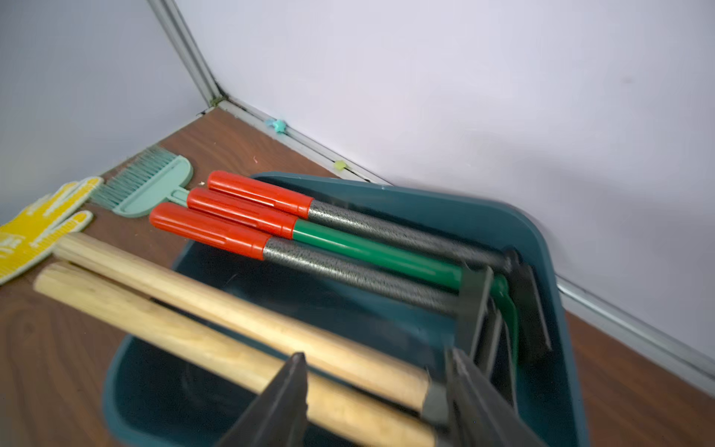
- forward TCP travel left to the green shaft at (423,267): 14.0 centimetres.
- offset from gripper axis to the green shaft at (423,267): Right 5.1 centimetres, down 5.6 centimetres.
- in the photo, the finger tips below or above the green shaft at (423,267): Below.
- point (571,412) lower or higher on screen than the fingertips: Lower.
